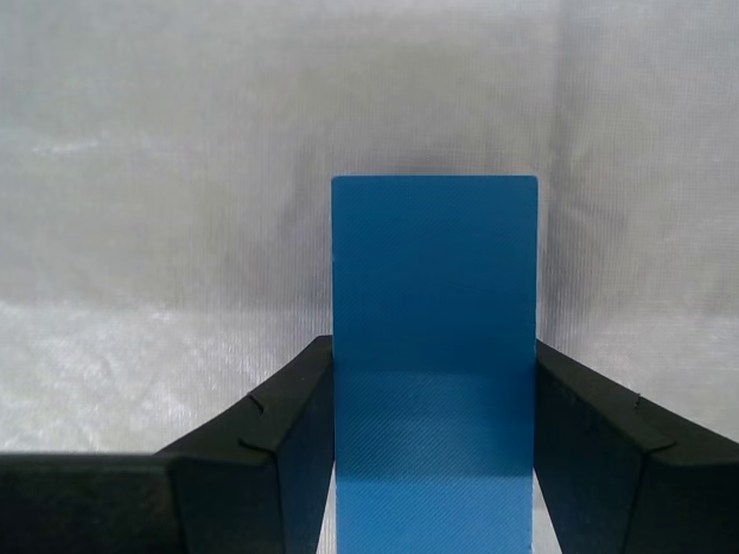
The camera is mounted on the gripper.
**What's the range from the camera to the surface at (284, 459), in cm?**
6.1 cm.

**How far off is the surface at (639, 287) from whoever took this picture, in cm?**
13.0 cm.

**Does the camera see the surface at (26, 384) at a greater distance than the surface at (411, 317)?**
yes

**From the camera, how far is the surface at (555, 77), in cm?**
Maybe 12.7 cm.

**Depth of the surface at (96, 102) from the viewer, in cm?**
Estimated at 13.2 cm.

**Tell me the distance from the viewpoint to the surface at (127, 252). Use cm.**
Maybe 13.4 cm.

